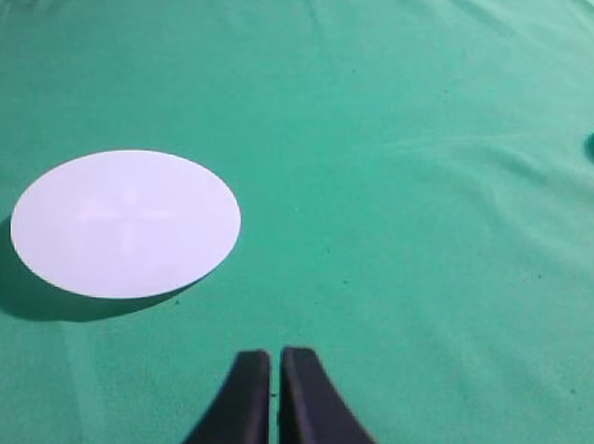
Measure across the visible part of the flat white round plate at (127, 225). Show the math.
Actual size: about 11.9 cm
Opposite edges: (11, 223), (240, 223)
Size in pixels = 240 - 11 = 229 px
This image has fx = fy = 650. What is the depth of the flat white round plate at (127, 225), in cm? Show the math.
Depth = focal length * actual size / size in pixels = 650 * 11.9 / 229 = 33.8 cm
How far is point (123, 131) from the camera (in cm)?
43.3
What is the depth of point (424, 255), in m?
0.323
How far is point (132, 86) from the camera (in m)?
0.483
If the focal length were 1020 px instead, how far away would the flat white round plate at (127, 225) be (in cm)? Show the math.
Depth = focal length * actual size / size in pixels = 1020 * 11.9 / 229 = 53.0 cm
